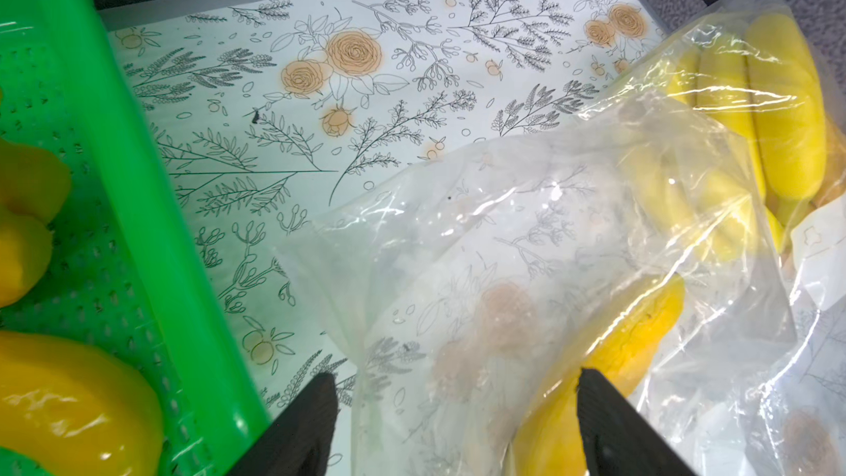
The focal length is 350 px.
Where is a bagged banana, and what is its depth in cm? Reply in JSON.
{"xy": [558, 251], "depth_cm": 23.8}
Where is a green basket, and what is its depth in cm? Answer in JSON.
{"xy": [125, 296], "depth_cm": 17.2}
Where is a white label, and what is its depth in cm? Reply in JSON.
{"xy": [841, 240], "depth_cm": 20.6}
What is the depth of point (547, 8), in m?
0.318
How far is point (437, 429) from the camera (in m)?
0.186
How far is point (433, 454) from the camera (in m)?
0.182
